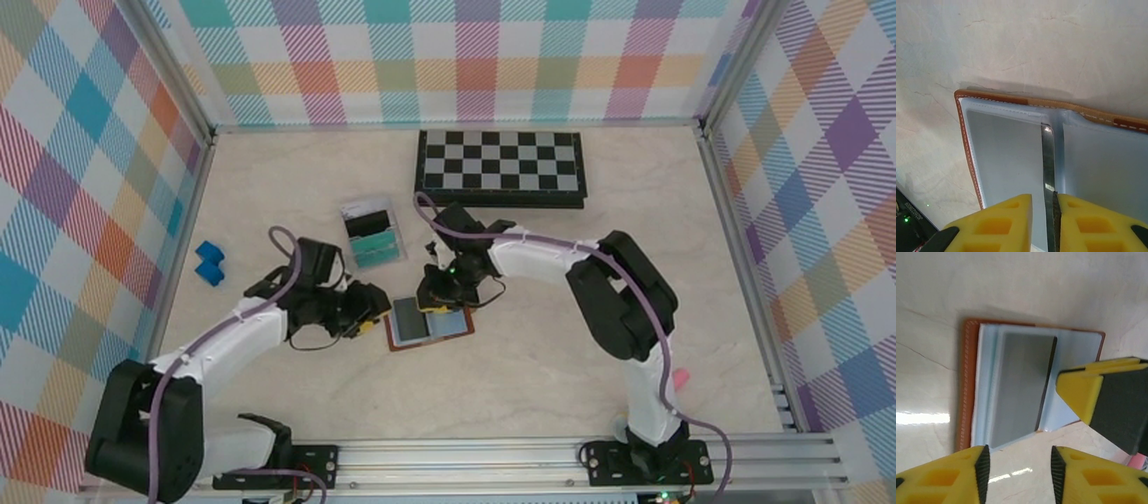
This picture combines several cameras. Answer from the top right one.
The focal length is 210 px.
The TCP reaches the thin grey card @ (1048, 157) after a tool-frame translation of 0.1 in right, 0.8 in up and 0.3 in forward.
